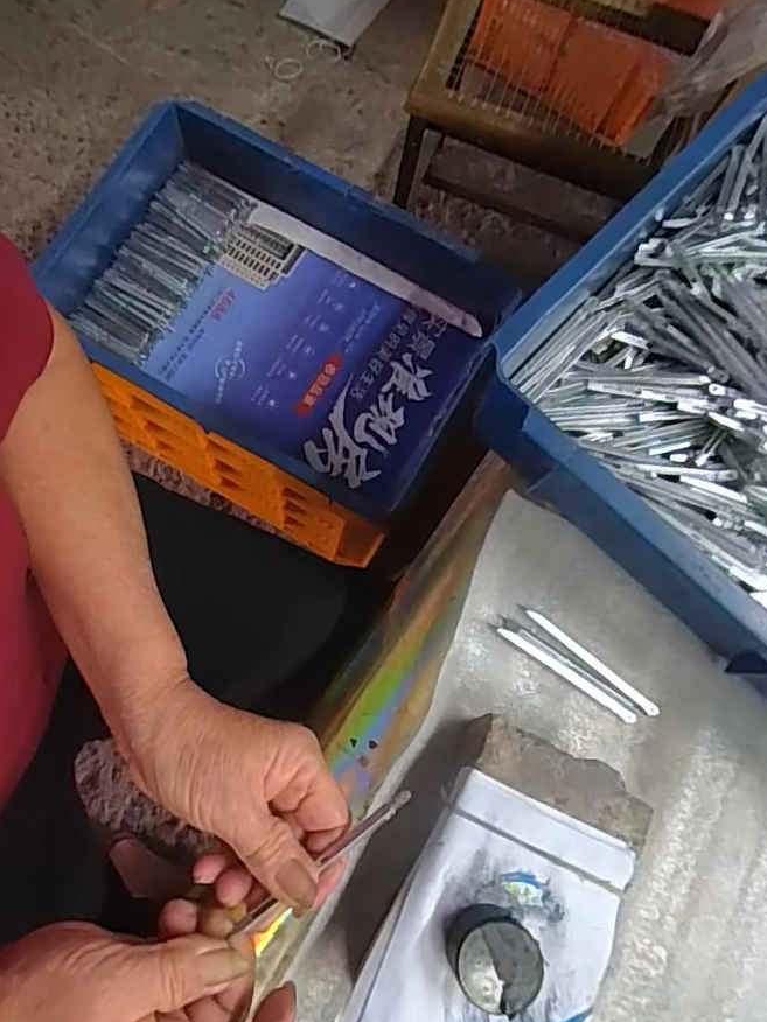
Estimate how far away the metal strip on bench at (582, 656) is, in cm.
37.4
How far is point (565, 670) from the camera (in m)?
0.36
